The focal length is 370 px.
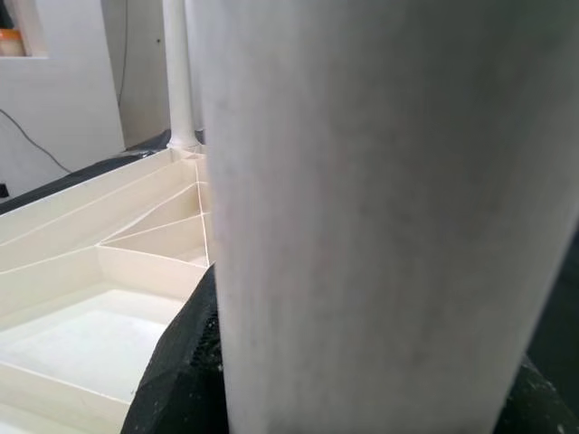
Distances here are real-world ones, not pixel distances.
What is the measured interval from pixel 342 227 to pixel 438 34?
0.089ft

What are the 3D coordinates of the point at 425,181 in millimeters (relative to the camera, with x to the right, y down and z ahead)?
(18, -4, 49)

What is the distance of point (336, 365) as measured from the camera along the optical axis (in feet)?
0.20

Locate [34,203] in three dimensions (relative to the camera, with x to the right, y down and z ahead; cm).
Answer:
(-23.1, -0.7, 33.2)

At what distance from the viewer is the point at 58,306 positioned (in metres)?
0.26

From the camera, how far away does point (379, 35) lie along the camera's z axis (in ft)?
0.14

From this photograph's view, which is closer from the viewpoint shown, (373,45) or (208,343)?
(373,45)

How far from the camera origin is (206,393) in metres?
0.06

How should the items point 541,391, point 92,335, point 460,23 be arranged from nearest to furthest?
point 460,23, point 541,391, point 92,335

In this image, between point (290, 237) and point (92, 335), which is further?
point (92, 335)

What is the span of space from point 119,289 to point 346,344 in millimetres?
257

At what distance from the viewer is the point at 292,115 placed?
0.05m

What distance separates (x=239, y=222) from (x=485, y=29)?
0.137ft

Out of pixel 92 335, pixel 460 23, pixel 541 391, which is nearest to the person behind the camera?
pixel 460 23

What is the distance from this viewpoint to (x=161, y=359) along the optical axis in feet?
0.21

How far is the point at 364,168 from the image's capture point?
5.0 centimetres

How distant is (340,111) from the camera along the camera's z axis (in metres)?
0.05

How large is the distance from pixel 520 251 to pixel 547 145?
0.02 metres

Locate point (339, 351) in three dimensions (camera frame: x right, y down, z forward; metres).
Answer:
(0.008, 0.023, 0.062)

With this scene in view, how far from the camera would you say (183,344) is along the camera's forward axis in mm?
65

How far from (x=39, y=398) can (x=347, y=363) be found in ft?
0.62

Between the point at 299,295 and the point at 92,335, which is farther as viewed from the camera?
the point at 92,335
